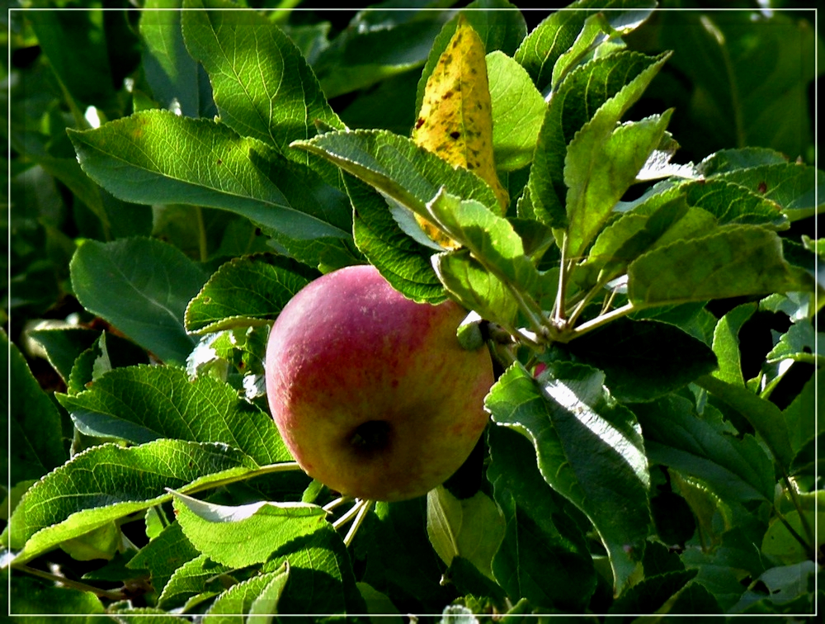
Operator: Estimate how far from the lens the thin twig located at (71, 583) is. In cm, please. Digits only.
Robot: 52.8
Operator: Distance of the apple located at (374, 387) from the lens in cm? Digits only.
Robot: 42.2
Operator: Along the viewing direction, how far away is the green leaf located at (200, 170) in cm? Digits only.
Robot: 47.4
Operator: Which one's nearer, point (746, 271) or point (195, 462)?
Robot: point (746, 271)
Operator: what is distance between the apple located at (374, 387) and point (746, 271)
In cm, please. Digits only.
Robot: 10.4
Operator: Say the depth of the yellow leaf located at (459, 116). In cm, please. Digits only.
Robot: 45.2
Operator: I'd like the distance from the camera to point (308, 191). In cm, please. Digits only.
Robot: 47.6
